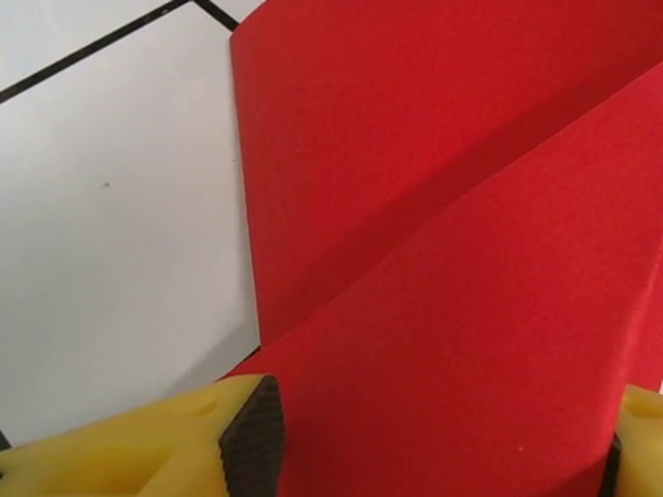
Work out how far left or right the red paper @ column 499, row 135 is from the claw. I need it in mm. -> For the red paper @ column 499, row 135: 13 mm to the right.
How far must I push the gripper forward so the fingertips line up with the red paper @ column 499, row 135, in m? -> That'd be 0.032 m.
